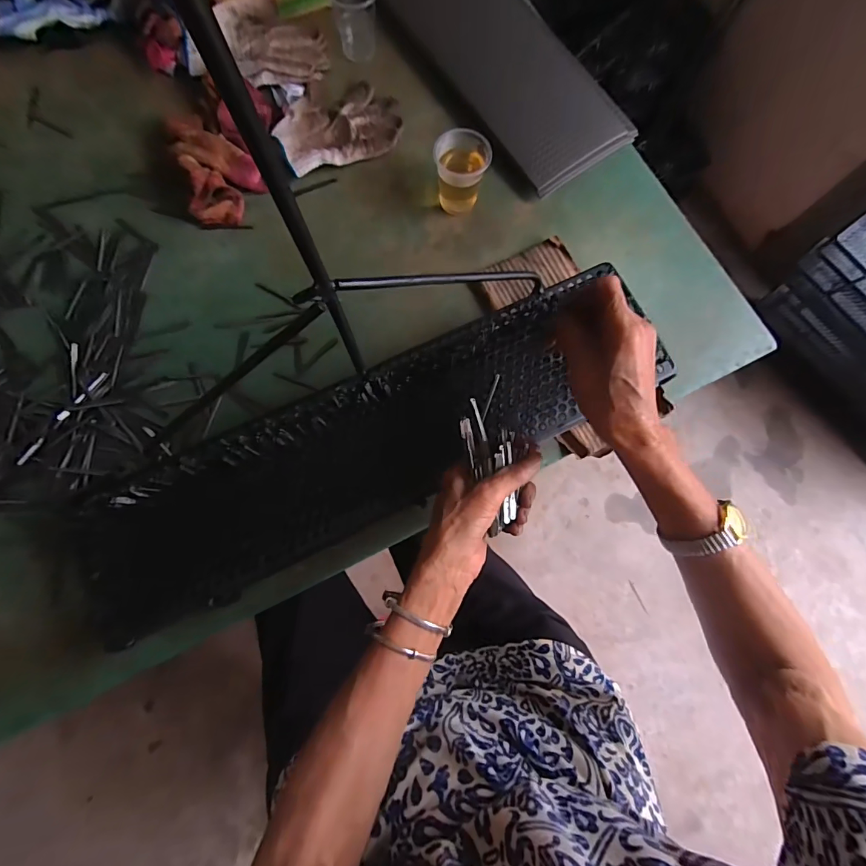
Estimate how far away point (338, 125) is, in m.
0.552
